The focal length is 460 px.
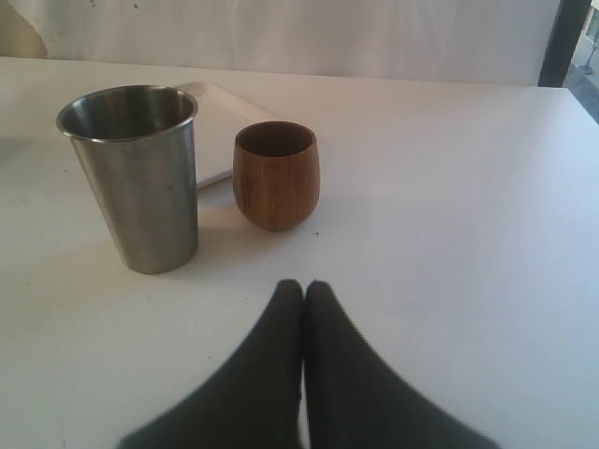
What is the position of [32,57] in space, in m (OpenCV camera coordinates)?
(-0.436, -0.241, 0.763)

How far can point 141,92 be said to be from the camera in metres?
0.34

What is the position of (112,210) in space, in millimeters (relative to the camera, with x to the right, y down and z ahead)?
(-125, 4, 312)

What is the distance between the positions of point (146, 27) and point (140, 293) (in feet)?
1.66

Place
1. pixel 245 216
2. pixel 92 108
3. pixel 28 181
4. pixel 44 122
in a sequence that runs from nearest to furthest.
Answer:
pixel 92 108, pixel 245 216, pixel 28 181, pixel 44 122

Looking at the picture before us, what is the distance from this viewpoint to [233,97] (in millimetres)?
618

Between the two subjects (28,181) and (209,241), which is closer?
(209,241)

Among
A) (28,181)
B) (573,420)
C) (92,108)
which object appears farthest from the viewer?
(28,181)

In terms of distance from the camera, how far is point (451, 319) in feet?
1.04

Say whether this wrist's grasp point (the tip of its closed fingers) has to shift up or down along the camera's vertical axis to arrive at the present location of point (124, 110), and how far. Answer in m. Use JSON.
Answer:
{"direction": "up", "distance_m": 0.101}

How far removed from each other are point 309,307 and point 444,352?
226 millimetres

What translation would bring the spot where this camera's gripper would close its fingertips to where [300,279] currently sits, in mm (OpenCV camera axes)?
(0, 23, 229)

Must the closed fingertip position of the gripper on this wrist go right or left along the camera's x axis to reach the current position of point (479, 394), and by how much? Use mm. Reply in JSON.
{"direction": "right", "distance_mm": 104}

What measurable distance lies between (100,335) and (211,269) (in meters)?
0.09

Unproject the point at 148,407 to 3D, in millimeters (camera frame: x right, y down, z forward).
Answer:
(-85, 116, 265)

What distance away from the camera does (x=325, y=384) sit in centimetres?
7.3

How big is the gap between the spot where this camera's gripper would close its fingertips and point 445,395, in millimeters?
189

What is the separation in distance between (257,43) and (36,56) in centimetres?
37.3

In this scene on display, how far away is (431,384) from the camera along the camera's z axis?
0.28m

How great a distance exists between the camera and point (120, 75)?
27.92 inches

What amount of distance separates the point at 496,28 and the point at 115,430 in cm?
64.3

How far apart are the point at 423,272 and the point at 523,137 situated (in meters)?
0.28

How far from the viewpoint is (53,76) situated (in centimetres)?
70.6

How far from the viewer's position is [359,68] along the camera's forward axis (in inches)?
27.27

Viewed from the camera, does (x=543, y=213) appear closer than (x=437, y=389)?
No

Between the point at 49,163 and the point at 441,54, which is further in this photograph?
the point at 441,54

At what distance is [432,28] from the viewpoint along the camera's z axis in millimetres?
646
